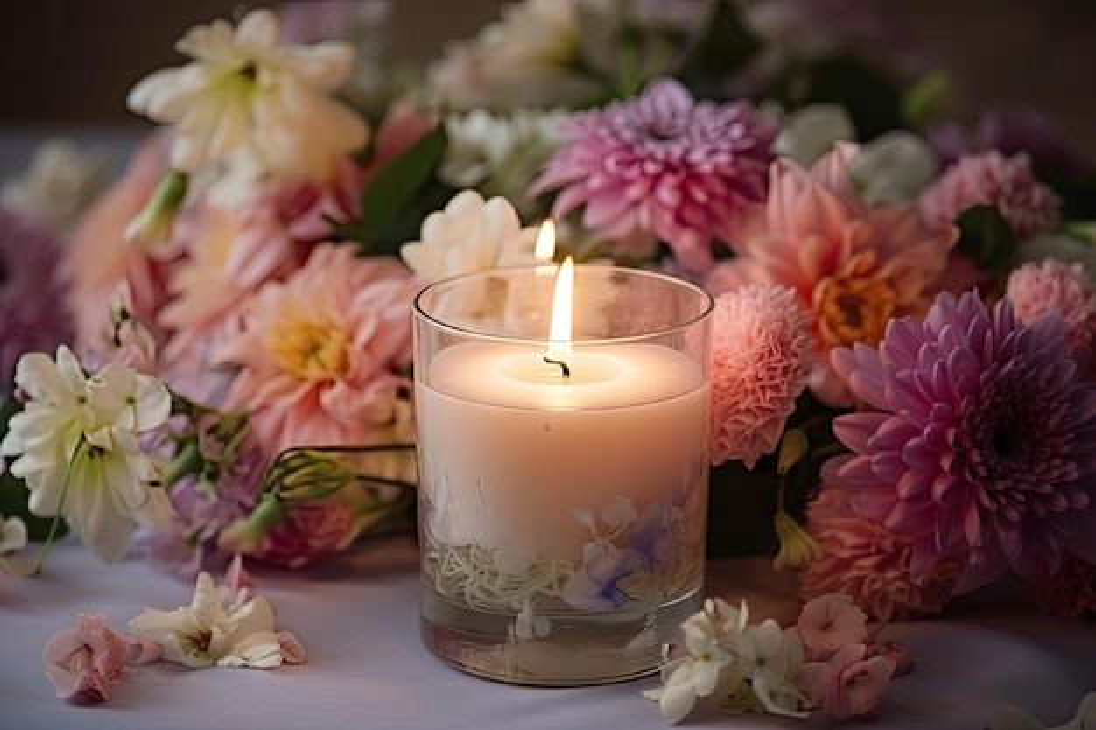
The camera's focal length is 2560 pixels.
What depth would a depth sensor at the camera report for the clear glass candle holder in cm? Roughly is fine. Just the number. 66
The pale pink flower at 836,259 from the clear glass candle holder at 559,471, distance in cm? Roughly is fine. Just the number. 12
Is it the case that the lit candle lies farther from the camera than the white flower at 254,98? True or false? False.
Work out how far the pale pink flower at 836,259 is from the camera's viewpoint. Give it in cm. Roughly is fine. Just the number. 74
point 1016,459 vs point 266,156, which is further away point 266,156
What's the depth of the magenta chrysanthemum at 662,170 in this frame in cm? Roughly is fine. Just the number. 74
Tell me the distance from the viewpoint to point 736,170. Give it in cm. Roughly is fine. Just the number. 75
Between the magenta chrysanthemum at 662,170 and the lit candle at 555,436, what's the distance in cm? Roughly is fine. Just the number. 11
